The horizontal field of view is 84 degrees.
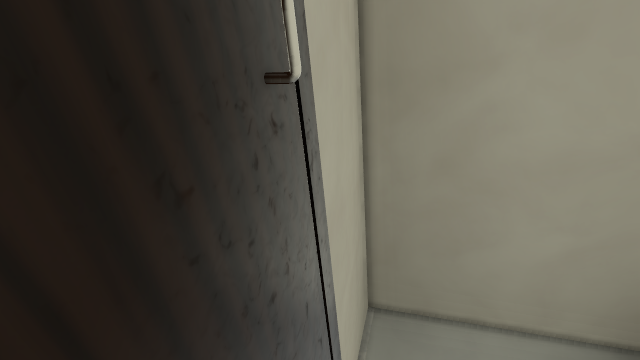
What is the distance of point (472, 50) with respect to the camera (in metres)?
0.90

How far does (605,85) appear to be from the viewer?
0.86 meters

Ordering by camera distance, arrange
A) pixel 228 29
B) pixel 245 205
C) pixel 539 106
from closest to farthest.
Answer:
pixel 228 29
pixel 245 205
pixel 539 106

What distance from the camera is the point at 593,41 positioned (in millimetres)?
822

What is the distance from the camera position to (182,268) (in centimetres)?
30.8

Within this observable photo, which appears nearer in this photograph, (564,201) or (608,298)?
(564,201)

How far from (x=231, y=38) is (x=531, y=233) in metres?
1.12

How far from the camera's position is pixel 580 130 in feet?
3.05

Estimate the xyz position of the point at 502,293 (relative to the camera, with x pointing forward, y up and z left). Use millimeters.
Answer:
(1283, -410, -659)

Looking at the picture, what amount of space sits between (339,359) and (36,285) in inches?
36.60

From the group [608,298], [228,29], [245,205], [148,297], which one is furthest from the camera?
[608,298]

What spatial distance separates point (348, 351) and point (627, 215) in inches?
35.76

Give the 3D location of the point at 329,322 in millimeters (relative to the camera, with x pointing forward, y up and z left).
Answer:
(838, -336, -22)

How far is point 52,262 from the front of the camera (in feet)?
0.65

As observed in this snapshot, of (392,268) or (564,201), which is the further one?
(392,268)

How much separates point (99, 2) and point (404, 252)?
123.8 cm

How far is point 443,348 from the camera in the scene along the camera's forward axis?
132.7cm

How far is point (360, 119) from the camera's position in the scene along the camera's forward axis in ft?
3.48

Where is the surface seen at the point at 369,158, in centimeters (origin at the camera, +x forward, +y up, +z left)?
(114.3, 6.9, -15.9)

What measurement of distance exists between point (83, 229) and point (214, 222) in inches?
5.59

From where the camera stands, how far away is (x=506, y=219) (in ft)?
3.69

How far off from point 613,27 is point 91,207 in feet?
3.45

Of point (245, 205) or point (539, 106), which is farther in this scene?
point (539, 106)
